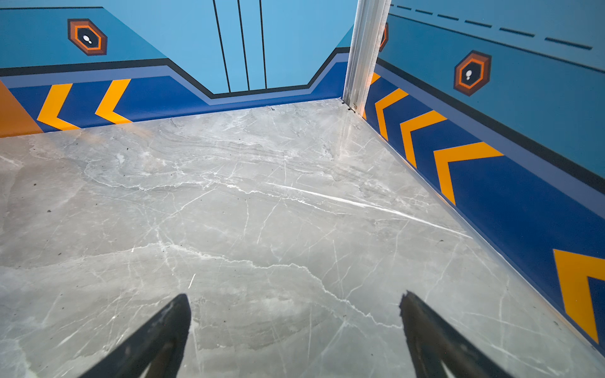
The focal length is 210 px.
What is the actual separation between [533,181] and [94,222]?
465 mm

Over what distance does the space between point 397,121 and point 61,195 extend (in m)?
0.502

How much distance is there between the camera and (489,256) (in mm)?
207

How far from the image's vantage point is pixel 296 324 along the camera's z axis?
0.537 ft

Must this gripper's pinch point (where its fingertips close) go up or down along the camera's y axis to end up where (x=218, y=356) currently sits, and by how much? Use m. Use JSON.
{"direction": "down", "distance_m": 0.064}

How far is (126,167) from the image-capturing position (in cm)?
28.3

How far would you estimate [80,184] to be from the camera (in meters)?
0.259

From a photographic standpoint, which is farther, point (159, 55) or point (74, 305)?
point (159, 55)

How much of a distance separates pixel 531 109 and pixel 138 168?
45.7 centimetres

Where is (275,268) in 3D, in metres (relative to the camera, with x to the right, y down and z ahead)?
(-0.019, 0.073, 0.194)

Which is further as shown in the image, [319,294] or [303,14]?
[303,14]

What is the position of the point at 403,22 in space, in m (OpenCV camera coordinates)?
(0.174, -0.243, 0.342)

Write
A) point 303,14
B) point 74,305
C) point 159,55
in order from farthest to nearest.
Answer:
point 303,14
point 159,55
point 74,305

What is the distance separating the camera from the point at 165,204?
0.241 meters

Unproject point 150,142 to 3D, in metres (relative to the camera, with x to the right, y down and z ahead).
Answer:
(-0.223, -0.058, 0.324)

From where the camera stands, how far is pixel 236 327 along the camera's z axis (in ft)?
0.530

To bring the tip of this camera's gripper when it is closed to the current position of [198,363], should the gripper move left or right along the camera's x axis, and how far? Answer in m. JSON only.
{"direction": "left", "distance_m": 0.066}

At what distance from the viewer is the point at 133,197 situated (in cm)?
24.7

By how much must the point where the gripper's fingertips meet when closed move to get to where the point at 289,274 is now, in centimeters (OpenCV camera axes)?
(-0.5, 2.7, 9.6)

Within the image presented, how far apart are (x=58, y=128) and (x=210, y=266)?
415mm

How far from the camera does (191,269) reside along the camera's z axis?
0.192m

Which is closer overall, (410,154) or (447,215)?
(447,215)

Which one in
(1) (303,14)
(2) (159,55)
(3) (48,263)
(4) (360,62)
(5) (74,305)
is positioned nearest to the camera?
(5) (74,305)

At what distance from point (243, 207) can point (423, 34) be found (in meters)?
0.347

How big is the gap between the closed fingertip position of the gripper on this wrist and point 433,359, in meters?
0.055

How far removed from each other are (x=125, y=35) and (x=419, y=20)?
44.5cm

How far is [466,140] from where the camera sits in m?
0.281
